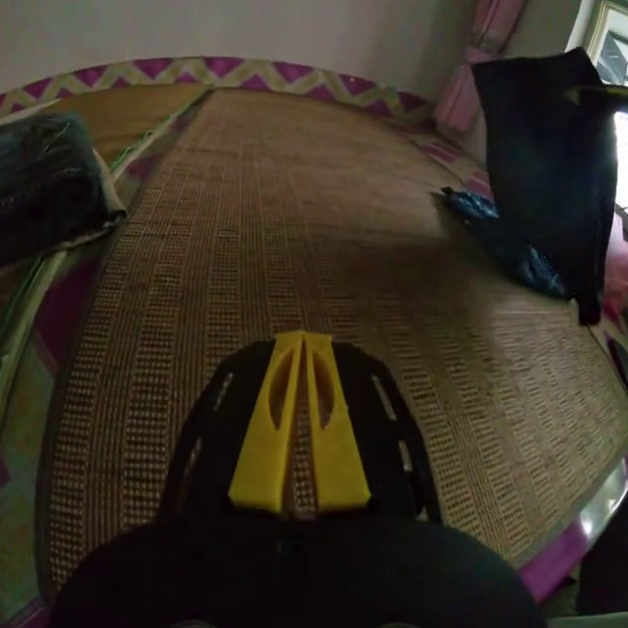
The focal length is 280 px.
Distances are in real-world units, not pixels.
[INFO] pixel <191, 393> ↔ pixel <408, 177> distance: 985 mm
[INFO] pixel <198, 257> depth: 411 mm
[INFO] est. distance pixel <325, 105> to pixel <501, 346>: 1832 mm
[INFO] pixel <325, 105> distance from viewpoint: 1580 mm
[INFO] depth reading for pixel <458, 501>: 256 mm
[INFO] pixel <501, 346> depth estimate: 447 mm
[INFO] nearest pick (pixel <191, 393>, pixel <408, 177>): pixel <191, 393>
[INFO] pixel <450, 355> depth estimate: 402 mm
